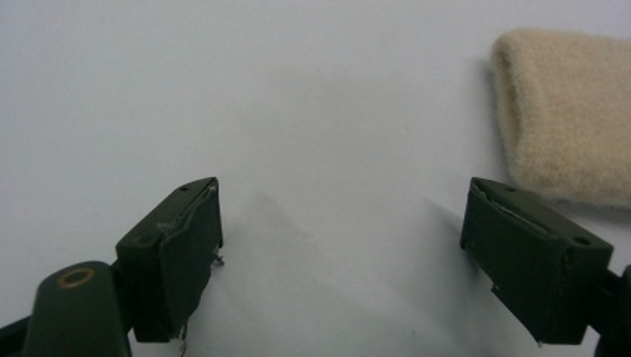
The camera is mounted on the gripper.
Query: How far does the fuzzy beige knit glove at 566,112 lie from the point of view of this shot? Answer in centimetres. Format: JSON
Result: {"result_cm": 10.5}
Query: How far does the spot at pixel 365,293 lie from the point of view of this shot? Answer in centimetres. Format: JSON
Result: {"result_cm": 9.7}
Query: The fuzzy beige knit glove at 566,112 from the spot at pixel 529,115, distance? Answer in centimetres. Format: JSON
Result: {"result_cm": 1.2}
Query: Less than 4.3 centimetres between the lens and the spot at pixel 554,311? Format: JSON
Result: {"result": false}
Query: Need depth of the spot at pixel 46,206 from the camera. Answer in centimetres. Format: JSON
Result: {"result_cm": 11.0}
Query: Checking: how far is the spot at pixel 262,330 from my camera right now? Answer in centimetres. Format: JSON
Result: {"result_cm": 9.2}
